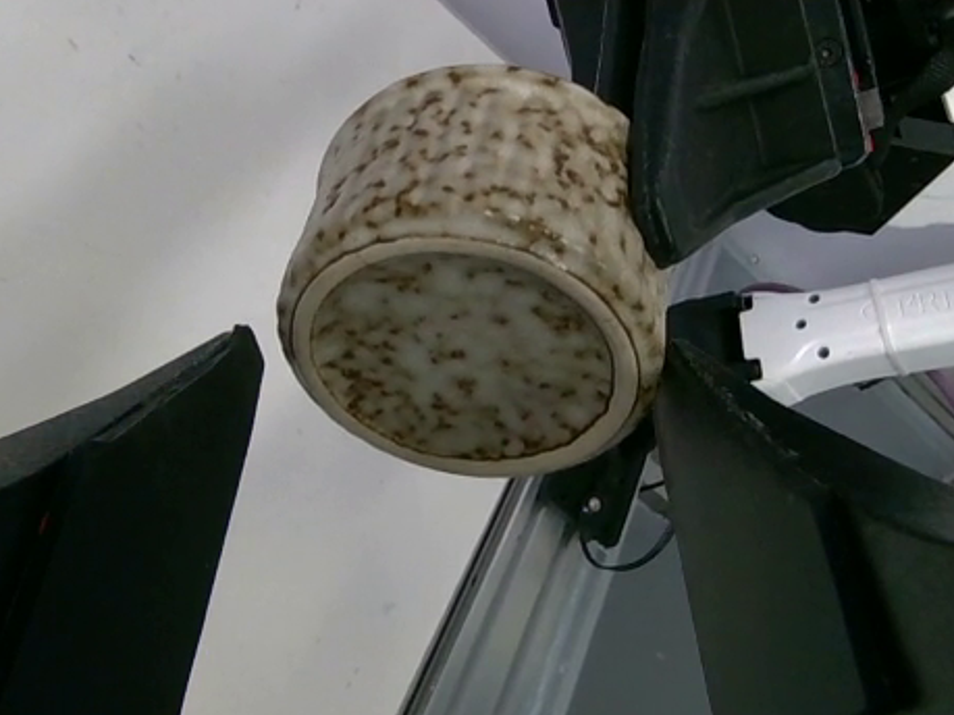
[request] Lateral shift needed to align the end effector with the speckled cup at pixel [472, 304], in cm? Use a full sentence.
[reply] To be in line with the speckled cup at pixel [472, 304], the fingertips should slide 0.4 cm right.
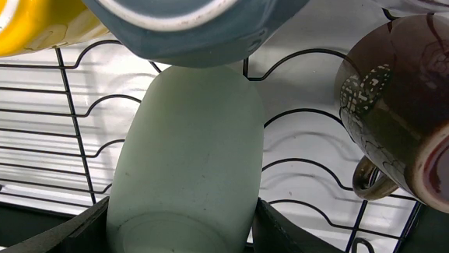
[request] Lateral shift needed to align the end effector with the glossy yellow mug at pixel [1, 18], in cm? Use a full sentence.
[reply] To be in line with the glossy yellow mug at pixel [1, 18], the fingertips should slide 6.4 cm left.
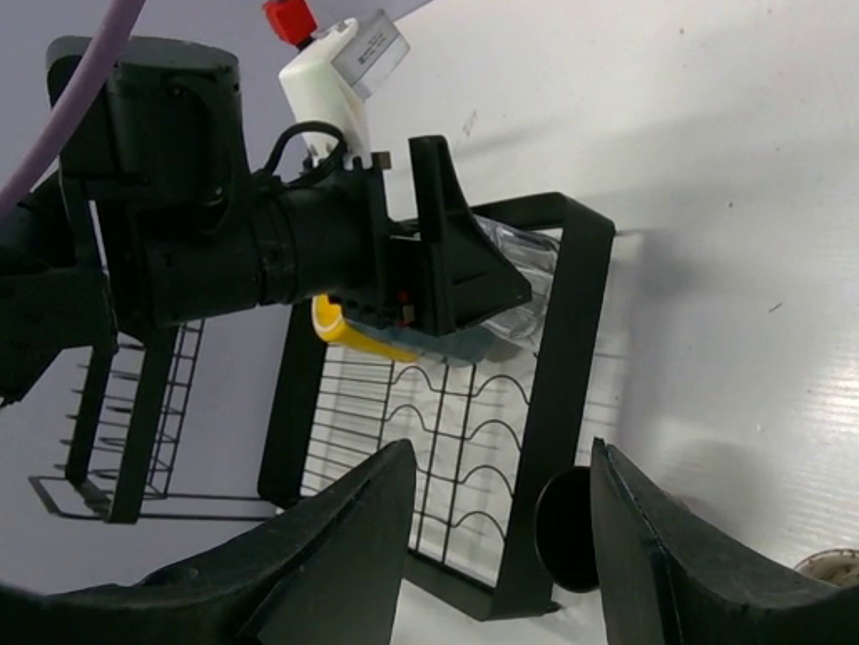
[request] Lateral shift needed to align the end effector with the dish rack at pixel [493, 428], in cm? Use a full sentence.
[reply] To be in line with the dish rack at pixel [493, 428], the fingertips should slide 2.0 cm left.
